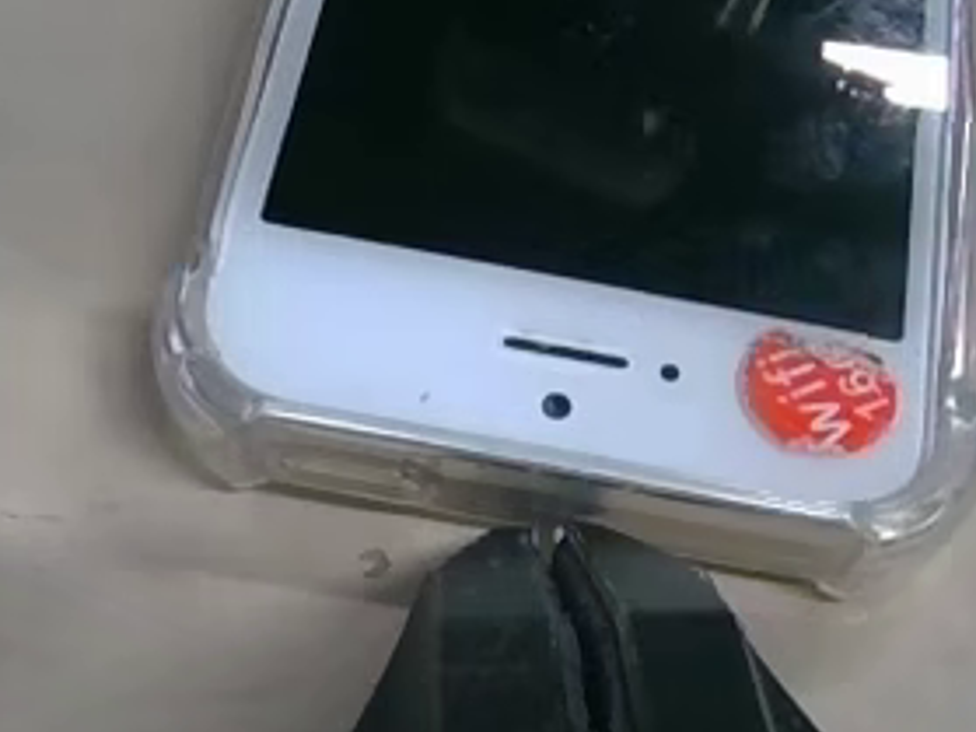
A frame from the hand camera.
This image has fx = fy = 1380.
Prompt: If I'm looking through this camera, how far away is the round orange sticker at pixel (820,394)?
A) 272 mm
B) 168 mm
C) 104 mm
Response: C

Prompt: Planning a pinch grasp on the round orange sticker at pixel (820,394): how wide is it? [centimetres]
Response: 1.2 cm.

